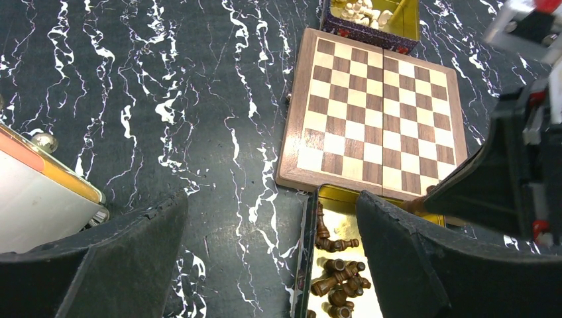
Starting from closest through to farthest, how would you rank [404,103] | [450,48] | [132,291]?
1. [132,291]
2. [404,103]
3. [450,48]

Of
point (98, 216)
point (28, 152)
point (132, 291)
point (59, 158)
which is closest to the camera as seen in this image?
point (132, 291)

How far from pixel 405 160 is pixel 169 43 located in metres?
0.408

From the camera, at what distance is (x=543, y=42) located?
0.153 meters

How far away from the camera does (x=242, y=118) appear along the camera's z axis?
0.426 m

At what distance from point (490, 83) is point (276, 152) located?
18.47 inches

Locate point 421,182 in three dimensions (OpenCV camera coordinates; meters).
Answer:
(0.207, 0.029, 0.405)

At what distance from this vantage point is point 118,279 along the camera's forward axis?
0.272 ft

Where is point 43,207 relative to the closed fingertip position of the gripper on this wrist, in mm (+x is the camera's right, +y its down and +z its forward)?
(-151, 13, 37)

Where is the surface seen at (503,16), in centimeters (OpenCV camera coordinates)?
(12.8, -8.2, 15.9)

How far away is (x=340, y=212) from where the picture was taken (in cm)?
38.8

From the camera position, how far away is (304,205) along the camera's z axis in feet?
1.257

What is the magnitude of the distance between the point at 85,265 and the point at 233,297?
0.951 feet

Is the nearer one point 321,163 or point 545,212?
point 545,212

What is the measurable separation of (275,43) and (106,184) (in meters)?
0.346

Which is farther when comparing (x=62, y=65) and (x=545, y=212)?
(x=62, y=65)

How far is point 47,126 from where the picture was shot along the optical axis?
1.206ft

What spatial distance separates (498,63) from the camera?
1.929 feet

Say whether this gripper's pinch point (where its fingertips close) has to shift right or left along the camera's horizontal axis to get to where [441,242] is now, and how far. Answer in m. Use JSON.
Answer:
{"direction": "right", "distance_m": 0.049}

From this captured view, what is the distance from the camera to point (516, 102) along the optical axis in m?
0.181

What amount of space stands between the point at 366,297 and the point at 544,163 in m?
0.254

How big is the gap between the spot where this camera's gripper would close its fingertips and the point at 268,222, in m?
0.228

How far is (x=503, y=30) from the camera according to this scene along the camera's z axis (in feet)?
0.529

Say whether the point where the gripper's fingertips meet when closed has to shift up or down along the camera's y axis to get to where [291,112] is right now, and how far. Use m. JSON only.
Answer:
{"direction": "up", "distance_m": 0.089}

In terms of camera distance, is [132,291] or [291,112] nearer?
[132,291]

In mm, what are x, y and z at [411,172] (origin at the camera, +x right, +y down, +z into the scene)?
(194, 15, 409)

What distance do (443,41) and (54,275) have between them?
0.710 m
